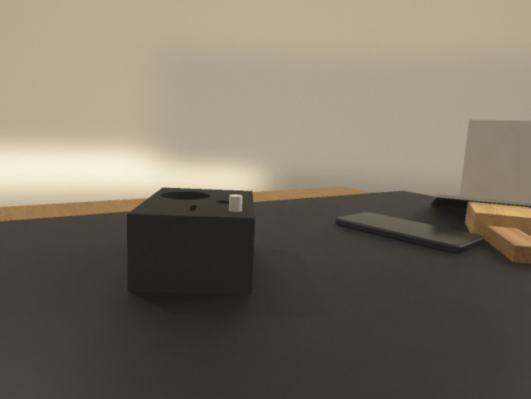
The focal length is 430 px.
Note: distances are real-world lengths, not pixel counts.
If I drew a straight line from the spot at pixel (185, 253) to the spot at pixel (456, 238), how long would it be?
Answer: 11 inches
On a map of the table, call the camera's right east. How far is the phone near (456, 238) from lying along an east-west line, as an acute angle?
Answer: 47 degrees
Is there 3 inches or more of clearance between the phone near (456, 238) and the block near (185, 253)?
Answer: Yes
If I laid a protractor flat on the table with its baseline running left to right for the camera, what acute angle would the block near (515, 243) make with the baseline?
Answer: 80 degrees
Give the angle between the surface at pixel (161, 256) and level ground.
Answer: 90 degrees
